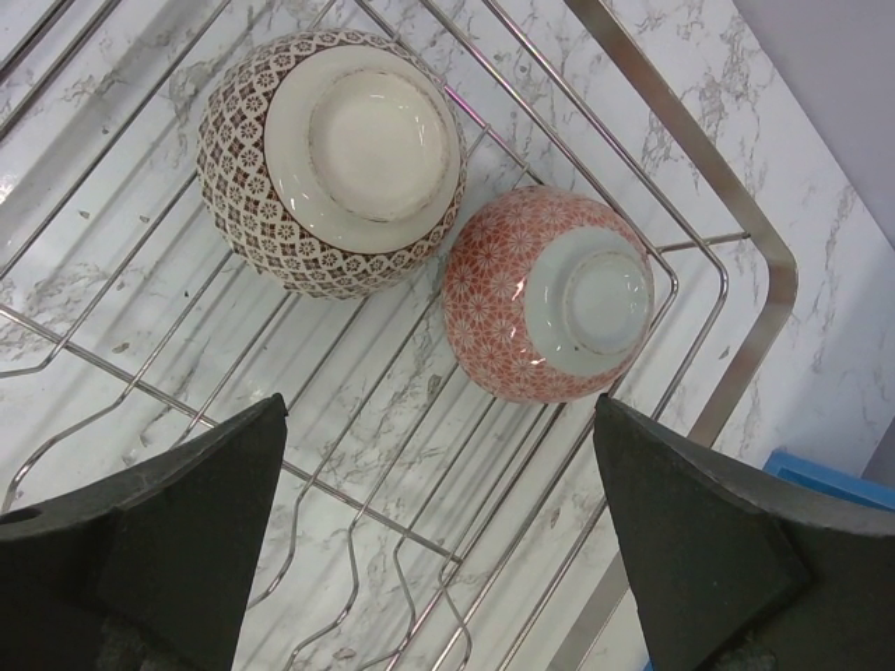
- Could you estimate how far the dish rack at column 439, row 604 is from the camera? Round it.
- Approximately 0.33 m.
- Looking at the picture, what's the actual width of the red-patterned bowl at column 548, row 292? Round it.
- Approximately 0.10 m.
